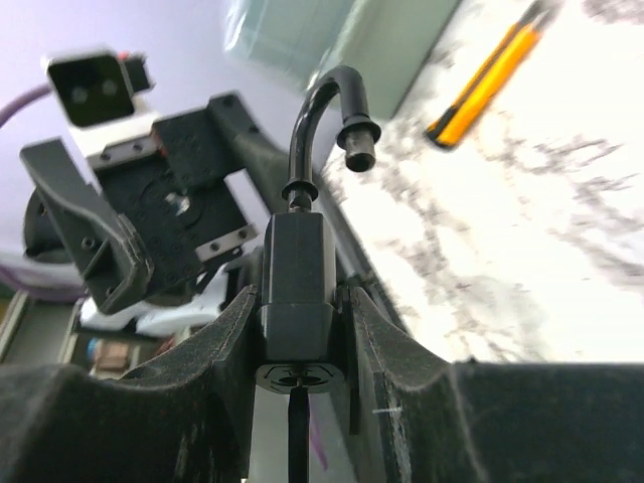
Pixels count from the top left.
Guess how far the spot at (x=140, y=66) is from the lens. [centimeters] Roughly is fine. -> 26
The spot at (x=110, y=292) and the spot at (x=575, y=43): distance in centimeters? Roughly is fine. -> 36
Which is the closer of the two, the spot at (x=553, y=208) or the spot at (x=110, y=292)? -> spot at (x=110, y=292)
depth from camera for the spot at (x=575, y=43)
[centimeters] Roughly is fine. -> 29
Given the spot at (x=125, y=359) and the spot at (x=136, y=29), return the one farther from the camera. -> spot at (x=125, y=359)
distance camera the spot at (x=165, y=85)
[centimeters] Roughly is fine. -> 58
